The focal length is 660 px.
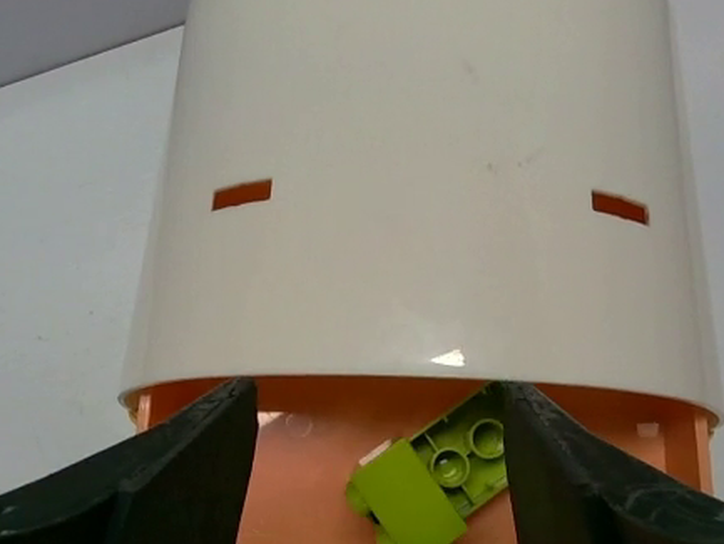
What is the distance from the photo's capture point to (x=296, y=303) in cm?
18.2

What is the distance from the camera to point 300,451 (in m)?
0.24

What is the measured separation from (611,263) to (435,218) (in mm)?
54

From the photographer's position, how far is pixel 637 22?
0.761ft

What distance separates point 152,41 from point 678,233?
1.437 ft

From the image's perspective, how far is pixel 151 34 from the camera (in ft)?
1.73

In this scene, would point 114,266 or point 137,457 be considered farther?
point 114,266

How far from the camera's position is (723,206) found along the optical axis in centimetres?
44.7

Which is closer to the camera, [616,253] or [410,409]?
[616,253]

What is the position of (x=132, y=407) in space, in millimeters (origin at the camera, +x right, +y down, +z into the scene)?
(-79, 47, 228)

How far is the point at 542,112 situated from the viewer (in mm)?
201

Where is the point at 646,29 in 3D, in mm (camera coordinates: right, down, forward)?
(102, -86, 234)

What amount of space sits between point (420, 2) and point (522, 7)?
0.108 ft

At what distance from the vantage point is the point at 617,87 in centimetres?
21.4

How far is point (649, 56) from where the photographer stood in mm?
231

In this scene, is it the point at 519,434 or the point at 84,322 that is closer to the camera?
the point at 519,434

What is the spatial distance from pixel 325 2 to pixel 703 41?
394 millimetres

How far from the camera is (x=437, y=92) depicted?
0.659ft

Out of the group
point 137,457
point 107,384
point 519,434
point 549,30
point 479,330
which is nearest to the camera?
point 137,457

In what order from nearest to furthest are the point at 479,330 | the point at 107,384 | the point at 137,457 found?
the point at 137,457, the point at 479,330, the point at 107,384

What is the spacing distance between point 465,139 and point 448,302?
2.00 inches

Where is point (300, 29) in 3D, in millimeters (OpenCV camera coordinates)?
(-20, -78, 219)

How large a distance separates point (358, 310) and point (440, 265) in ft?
0.09
